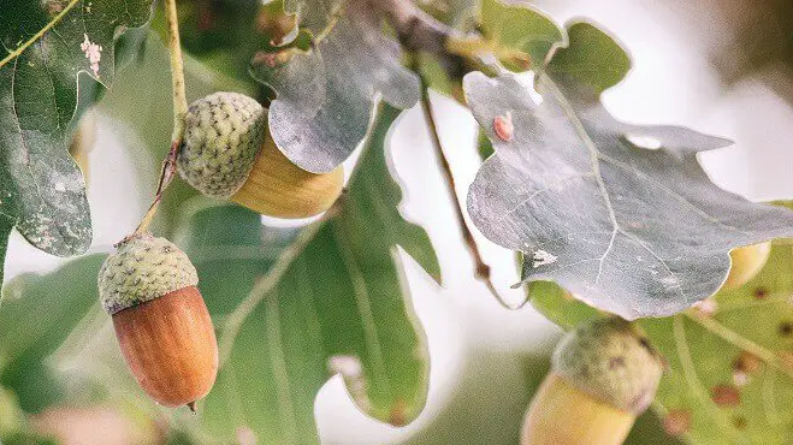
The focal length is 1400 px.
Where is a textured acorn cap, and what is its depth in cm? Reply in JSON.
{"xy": [610, 363], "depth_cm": 25.1}
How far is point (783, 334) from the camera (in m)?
0.277
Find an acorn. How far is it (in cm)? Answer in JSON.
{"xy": [160, 319], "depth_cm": 20.6}
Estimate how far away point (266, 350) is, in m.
0.301
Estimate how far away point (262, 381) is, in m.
0.301
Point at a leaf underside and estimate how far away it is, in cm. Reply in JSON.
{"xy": [607, 191], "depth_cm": 21.1}
